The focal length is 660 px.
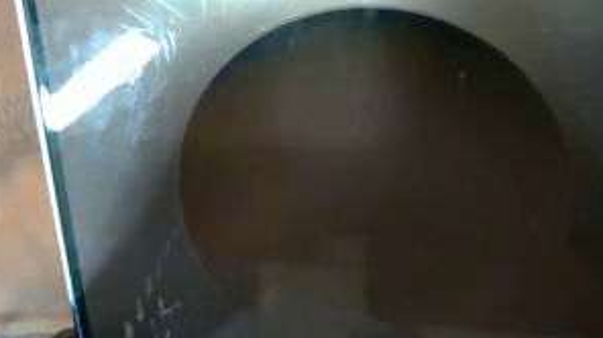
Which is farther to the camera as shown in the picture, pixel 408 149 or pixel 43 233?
pixel 43 233

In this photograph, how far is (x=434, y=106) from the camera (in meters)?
0.07

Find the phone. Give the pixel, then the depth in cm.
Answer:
(379, 11), 6.8 cm

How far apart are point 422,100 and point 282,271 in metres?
0.03

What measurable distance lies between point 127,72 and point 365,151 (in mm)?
27

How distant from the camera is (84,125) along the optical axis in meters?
0.08

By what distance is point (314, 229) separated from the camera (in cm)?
7.7

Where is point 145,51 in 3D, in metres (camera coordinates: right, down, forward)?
(-0.016, -0.013, 0.073)

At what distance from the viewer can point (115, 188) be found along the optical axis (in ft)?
0.26

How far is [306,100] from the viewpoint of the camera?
7.3cm

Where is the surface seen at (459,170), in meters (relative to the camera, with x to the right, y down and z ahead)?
(0.018, 0.000, 0.073)

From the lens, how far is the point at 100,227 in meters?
0.08

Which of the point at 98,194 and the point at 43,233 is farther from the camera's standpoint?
the point at 43,233

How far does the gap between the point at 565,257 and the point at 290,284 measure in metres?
0.03

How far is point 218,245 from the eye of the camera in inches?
3.12

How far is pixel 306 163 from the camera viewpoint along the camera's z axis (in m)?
0.07
